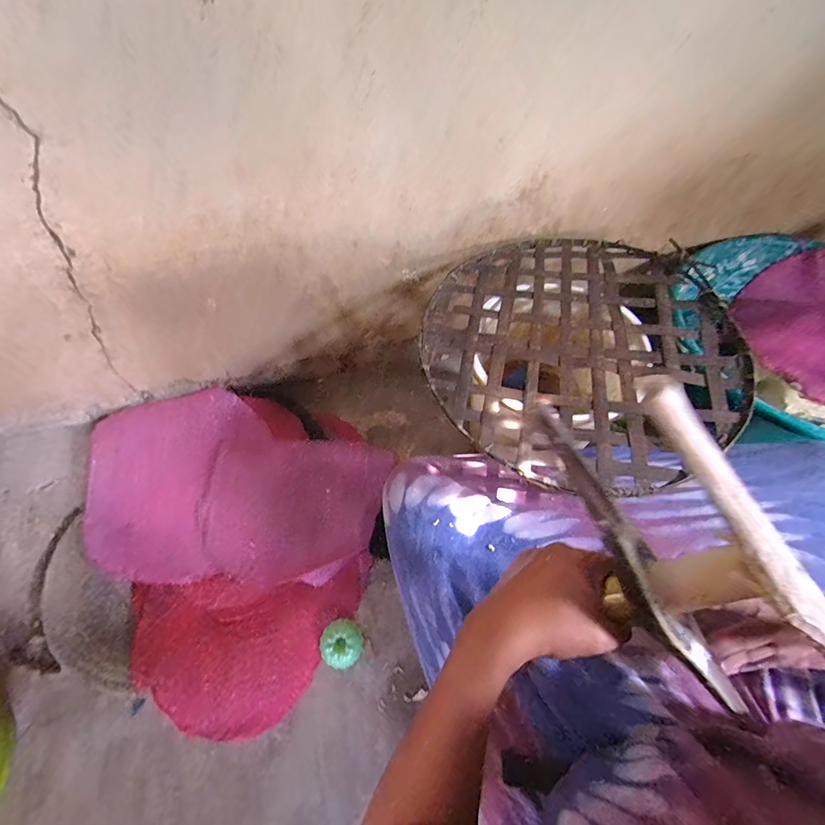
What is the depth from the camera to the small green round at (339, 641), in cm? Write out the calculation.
Edge pixels: (342, 618), (342, 670)
Physical size parallel to the image plane ≈ 7.3 cm
Apparent size = 670 − 618 = 52 px
Focal length ≈ 410 px
Distance = focal length × physical size / apparent size = 410 × 7.3 / 52 = 57.6 cm
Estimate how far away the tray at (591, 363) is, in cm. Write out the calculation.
Edge pixels: (421, 367), (752, 367)
Physical size parallel to the image plane ≈ 43.1 cm
Apparent size = 752 − 421 = 331 px
Distance = focal length × physical size / apparent size = 410 × 43.1 / 331 = 53.4 cm
